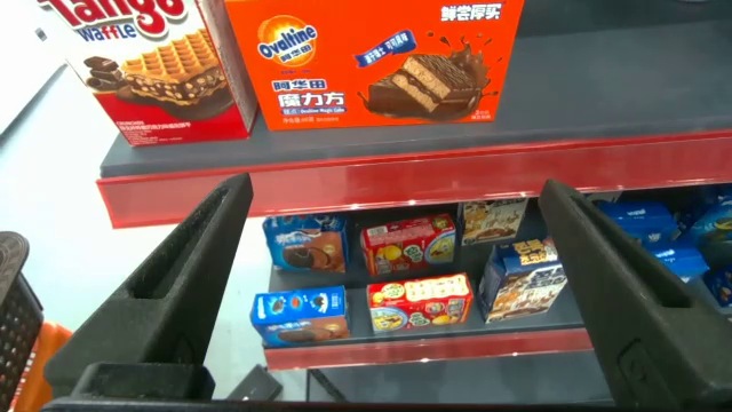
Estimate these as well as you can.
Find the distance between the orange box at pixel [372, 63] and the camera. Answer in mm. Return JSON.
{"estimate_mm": 219}
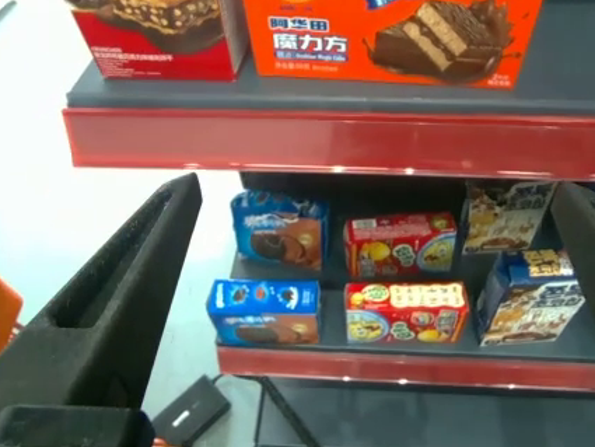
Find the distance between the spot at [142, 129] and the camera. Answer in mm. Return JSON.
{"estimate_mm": 289}
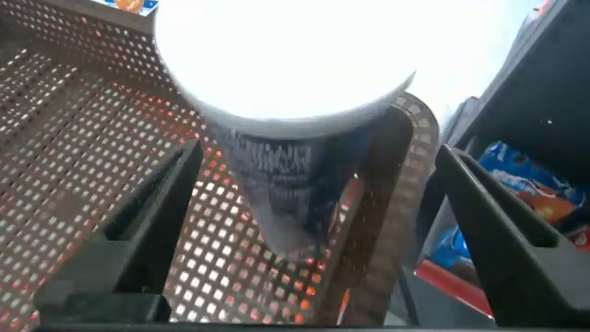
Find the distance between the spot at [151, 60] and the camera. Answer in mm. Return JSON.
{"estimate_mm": 301}
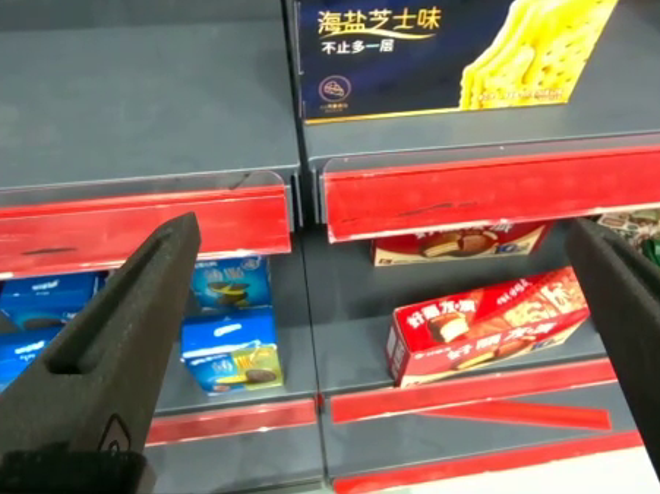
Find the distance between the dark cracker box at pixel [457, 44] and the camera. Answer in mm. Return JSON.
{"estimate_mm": 219}
